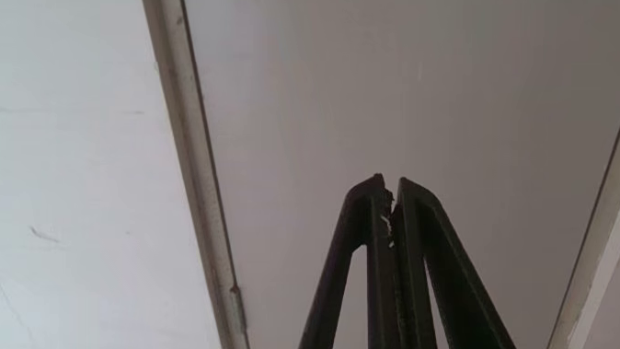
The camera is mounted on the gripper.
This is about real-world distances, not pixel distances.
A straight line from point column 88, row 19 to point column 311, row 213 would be thirty-five centimetres long.
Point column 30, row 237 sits eighty-four centimetres from the camera.
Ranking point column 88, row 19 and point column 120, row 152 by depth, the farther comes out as point column 120, row 152.
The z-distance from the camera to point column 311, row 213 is eighty centimetres.
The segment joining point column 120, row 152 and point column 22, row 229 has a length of twenty-two centimetres.
